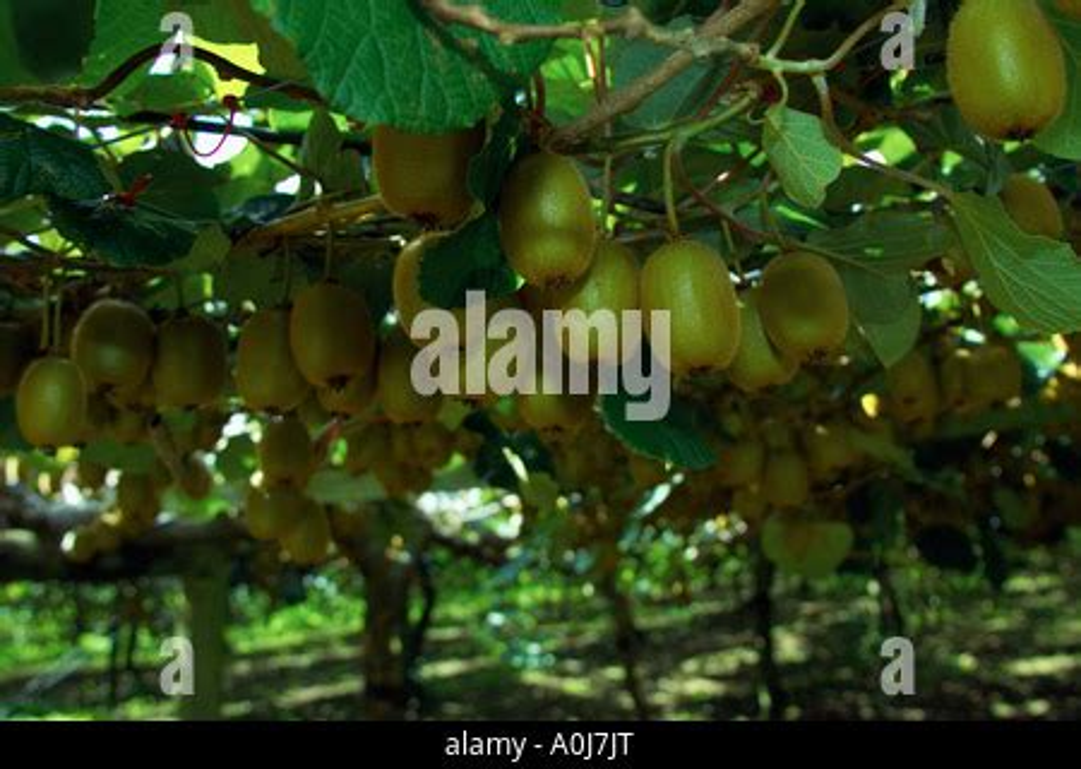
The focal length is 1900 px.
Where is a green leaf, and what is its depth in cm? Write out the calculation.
Location: (123, 231)
Edges: (54, 217), (190, 246)
Size in the image = sqrt((190 - 54)^2 + (246 - 217)^2) = 139 px
True size ≈ 8.4 cm
Depth = focal length * true size / size in the image = 1900 * 8.4 / 139 = 114.8 cm
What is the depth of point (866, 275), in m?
1.221
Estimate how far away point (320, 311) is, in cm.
120.7
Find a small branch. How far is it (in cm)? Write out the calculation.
Location: (315, 219)
Edges: (241, 239), (380, 203)
Size in the image = sqrt((380 - 241)^2 + (239 - 203)^2) = 144 px
True size ≈ 9.3 cm
Depth = focal length * true size / size in the image = 1900 * 9.3 / 144 = 122.7 cm
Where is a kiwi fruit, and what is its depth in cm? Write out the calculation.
Location: (546, 219)
Edges: (539, 152), (556, 284)
Size in the image = sqrt((556 - 539)^2 + (284 - 152)^2) = 133 px
True size ≈ 6.9 cm
Depth = focal length * true size / size in the image = 1900 * 6.9 / 133 = 98.6 cm
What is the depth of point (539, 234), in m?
0.987
